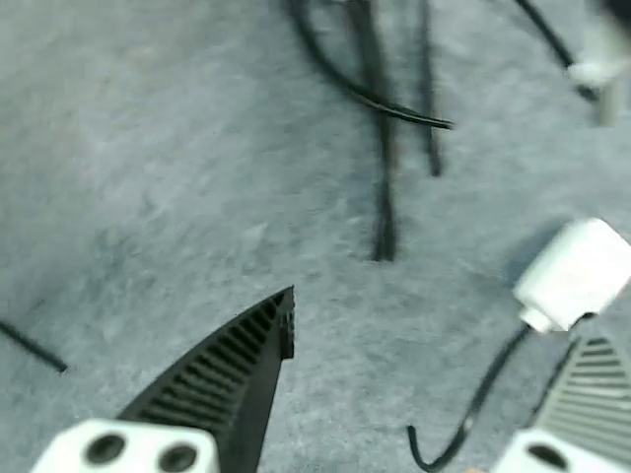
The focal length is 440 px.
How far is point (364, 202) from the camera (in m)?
0.228
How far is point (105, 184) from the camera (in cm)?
24.7
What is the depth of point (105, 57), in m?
0.239
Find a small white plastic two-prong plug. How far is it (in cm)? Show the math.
Location: (577, 276)
Edges: (532, 326), (616, 232)
Apparent size = √((616 − 532)² + (326 − 232)²) = 126 px
Actual size ≈ 5.6 cm
Depth = focal length × actual size ÷ apparent size = 440 × 5.6 ÷ 126 = 19.6 cm
